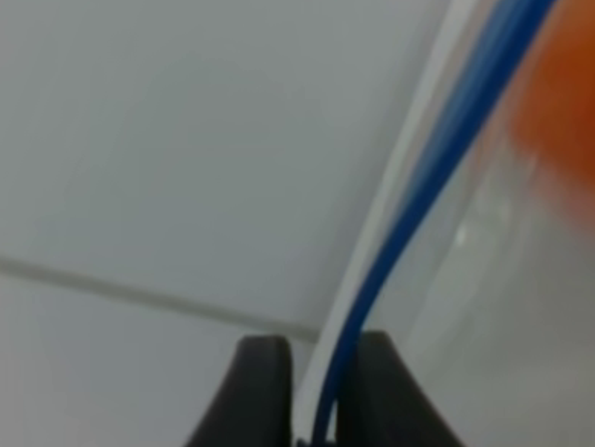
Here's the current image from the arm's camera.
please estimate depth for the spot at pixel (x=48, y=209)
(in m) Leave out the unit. 0.43
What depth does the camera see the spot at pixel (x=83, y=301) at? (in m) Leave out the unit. 0.46
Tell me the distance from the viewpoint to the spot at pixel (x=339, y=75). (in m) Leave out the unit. 0.45
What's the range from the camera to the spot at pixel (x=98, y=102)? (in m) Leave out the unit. 0.43
